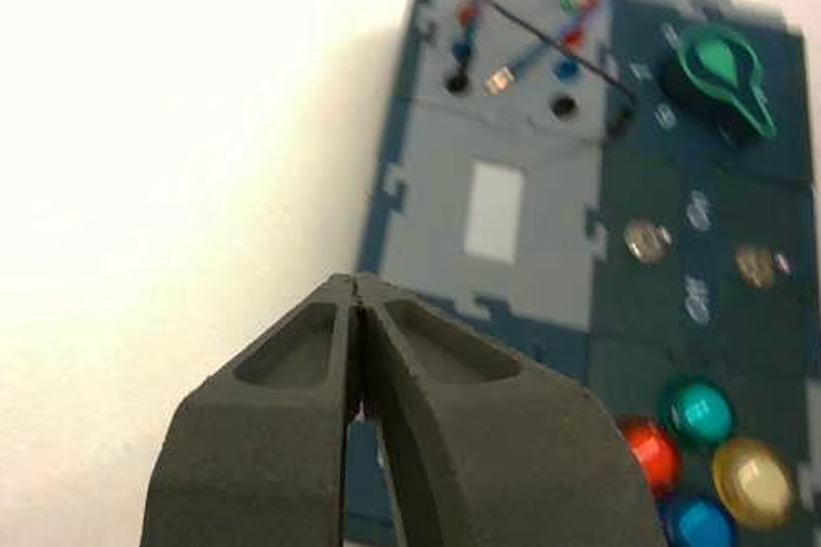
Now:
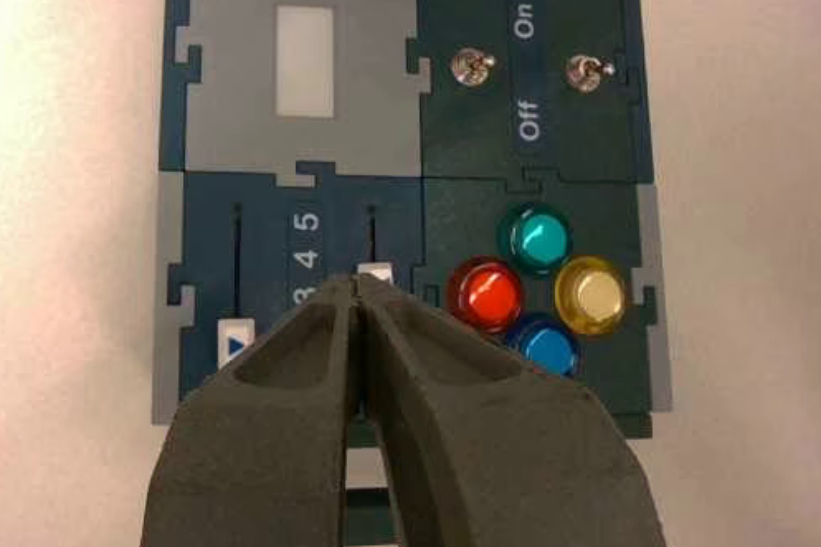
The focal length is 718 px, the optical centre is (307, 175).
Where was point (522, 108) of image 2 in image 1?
[693, 289]
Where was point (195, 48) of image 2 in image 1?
[401, 184]
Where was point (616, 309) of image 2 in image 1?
[782, 506]
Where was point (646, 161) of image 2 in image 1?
[817, 363]
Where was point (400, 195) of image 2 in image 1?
[567, 344]
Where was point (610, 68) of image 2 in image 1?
[783, 268]
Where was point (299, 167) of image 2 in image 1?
[477, 300]
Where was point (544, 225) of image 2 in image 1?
[707, 401]
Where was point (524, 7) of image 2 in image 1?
[700, 198]
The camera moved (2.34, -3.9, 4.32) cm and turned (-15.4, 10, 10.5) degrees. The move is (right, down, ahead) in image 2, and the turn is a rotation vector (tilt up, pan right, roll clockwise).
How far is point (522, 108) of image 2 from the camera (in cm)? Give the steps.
Same point in image 1: (693, 289)
Lens distortion: small
Without the rotation = (693, 289) rotated by (15.4, -10, -10.5) degrees = (542, 38)
Shift in y = 38 - 108 = -70 px
Pixels from centre = 38 - 175 = -137 px
Depth = (focal length * move down - pixels from centre * move ahead) / shift = (718 * (-3.9) - (-137) * 4.32) / (-70) = (-2800.2 - (-591.84)) / (-70) = -2208.36 / (-70) = 31.5 cm
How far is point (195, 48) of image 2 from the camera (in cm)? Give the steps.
Same point in image 1: (401, 184)
Lens distortion: small
Without the rotation = (401, 184) rotated by (15.4, -10, -10.5) degrees = (258, -18)
Shift in y = -18 - 48 = -66 px
Pixels from centre = -18 - 175 = -193 px
Depth = (focal length * move down - pixels from centre * move ahead) / shift = (718 * (-3.9) - (-193) * 4.32) / (-66) = (-2800.2 - (-833.76)) / (-66) = -1966.44 / (-66) = 29.8 cm
